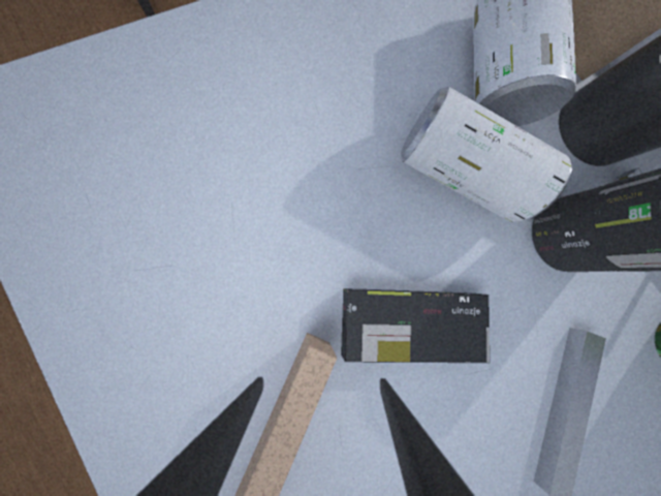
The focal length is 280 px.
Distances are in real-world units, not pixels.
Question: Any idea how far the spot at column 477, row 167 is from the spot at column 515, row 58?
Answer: 94 millimetres

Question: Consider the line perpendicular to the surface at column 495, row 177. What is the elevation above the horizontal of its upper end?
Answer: 43°

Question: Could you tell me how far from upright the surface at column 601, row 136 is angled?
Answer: 1°

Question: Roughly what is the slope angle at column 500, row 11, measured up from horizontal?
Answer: 61°

